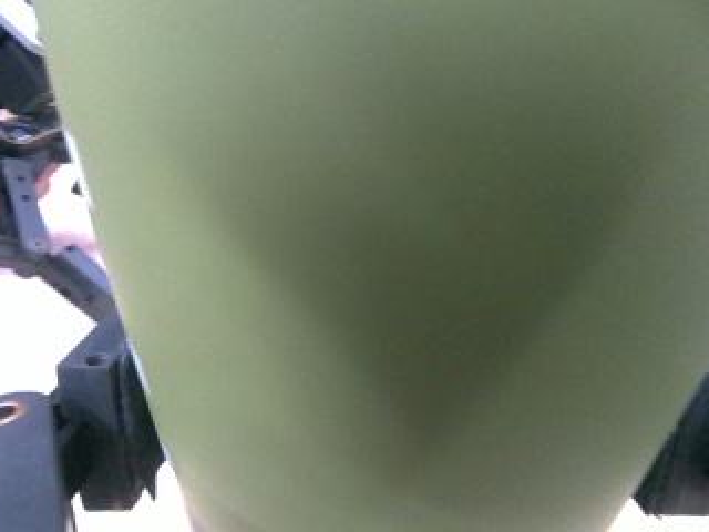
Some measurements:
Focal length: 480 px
Between the surface at <32, 176> and the surface at <67, 178>, which is at greater depth? Format: JSON
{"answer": "surface at <67, 178>"}
how far is the surface at <78, 218> from the surface at <670, 493> in real life
Use inches. Round it. Format: JSON
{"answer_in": 12}
Estimate the real-world distance between the surface at <707, 433> and the surface at <83, 229>. Use inches. Round it. Format: JSON
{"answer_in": 12}
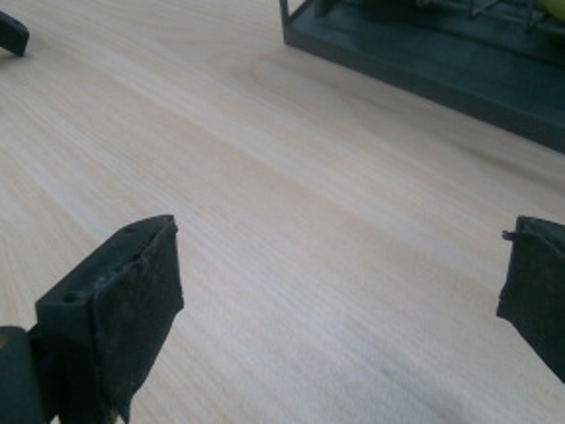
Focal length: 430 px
Between the surface at <90, 231> and the surface at <556, 235>, which is at greater depth? Format: JSON
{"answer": "surface at <90, 231>"}
how far is the surface at <157, 417> from the surface at <478, 167> in real life
Use inches. Round it. Format: JSON
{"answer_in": 6}
Estimate the real-world distance between the surface at <556, 235> and the surface at <159, 96>. Use inches. Round it. Format: JSON
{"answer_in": 10}
